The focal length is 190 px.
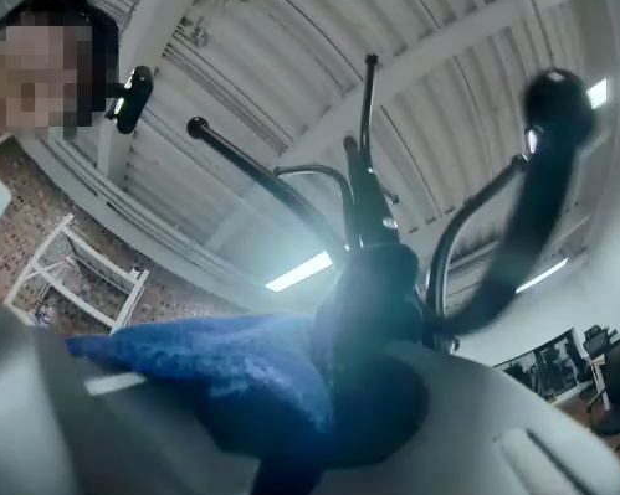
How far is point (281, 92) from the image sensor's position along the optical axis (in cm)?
119.8

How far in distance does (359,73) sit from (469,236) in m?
2.47

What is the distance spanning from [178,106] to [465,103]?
258.9 cm

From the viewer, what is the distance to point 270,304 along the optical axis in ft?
10.25

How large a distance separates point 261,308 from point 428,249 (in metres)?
2.58

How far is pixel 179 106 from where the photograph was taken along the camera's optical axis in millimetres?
1257

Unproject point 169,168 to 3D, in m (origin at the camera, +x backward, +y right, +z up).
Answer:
(-1.764, -1.632, 0.880)

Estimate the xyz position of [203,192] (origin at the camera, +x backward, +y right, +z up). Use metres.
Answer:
(-2.004, -1.276, 0.628)

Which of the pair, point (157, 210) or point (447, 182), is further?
point (157, 210)

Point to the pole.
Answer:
[369, 289]

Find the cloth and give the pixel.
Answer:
(215, 370)

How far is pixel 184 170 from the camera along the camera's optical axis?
179.0 cm

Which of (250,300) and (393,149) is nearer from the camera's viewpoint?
(393,149)

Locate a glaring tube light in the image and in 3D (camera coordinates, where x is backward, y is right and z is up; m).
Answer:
(298, 271), at (-1.904, -0.114, -0.241)

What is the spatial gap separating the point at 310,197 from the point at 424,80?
60.21 inches

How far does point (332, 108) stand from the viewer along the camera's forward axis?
3.910 feet

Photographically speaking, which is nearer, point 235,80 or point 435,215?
point 235,80

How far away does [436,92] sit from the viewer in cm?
102.8

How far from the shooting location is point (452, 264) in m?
2.37

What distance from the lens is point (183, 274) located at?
7.612ft
